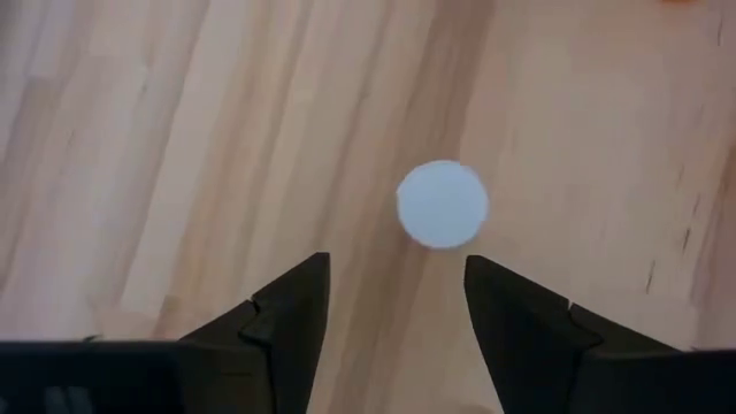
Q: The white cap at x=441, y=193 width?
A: 0.026 m
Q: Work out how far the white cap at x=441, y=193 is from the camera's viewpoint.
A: 0.108 m
